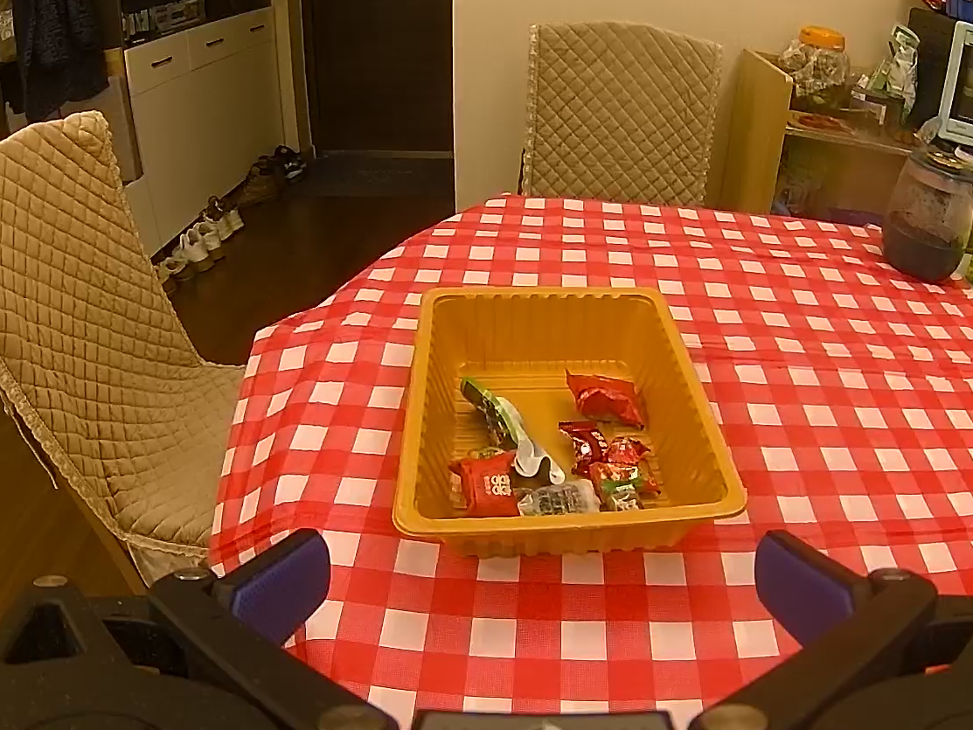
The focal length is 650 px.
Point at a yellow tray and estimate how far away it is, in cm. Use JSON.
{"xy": [518, 342], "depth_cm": 60.1}
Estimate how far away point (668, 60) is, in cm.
133.8
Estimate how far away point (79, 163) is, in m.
0.792
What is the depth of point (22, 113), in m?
1.553
